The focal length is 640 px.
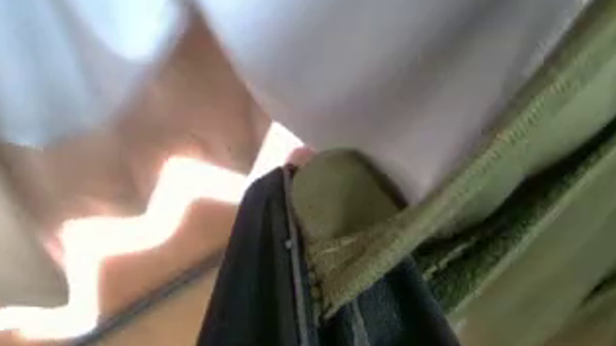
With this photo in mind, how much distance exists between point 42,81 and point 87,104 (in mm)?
59

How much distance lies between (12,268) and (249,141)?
1.310 ft

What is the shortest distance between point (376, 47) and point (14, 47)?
13.78 inches

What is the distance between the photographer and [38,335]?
2.913 ft

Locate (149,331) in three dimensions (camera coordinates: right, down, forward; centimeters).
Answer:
(-23.0, 22.7, 89.8)

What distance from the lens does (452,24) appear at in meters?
0.455

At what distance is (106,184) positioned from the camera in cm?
87.4

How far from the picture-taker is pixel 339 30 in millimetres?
473

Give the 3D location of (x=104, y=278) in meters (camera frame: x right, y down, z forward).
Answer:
(-0.310, 0.159, 0.943)

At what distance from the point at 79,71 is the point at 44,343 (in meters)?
0.443

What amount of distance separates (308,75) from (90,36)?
0.214m

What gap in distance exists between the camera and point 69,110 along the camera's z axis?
68.1 cm

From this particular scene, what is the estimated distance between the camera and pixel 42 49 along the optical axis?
0.606m

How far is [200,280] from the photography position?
3.113 ft

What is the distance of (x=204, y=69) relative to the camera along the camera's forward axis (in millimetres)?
832

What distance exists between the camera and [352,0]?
1.517ft

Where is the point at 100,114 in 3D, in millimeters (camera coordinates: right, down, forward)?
(-232, -66, 702)
